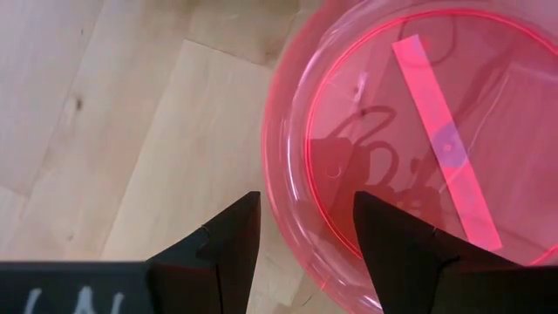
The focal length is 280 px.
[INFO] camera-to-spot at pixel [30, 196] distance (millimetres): 143
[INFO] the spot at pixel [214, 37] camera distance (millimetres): 136
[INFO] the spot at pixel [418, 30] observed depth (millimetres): 127
